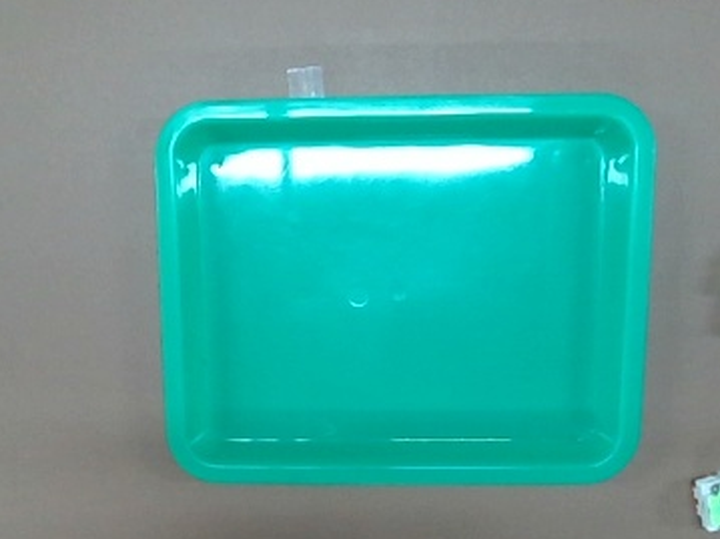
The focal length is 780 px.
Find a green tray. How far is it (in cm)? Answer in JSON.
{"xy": [406, 291], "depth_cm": 55.6}
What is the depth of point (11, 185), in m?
0.559
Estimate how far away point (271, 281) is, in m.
0.559
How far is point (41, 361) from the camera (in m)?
0.583
